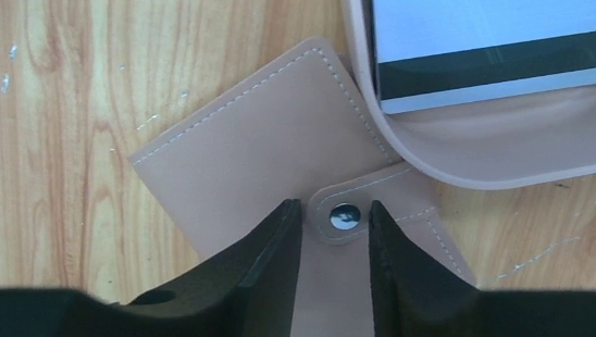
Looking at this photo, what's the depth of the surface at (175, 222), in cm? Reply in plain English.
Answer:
16.0 cm from the camera.
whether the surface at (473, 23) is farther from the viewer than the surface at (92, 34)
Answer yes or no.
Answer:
no
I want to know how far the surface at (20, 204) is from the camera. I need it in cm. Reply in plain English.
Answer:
Around 17.5 cm.
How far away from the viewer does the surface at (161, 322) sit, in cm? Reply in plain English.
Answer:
It's roughly 4.5 cm from the lens.
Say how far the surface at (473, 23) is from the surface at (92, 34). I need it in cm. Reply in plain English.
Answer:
Just about 11.7 cm.
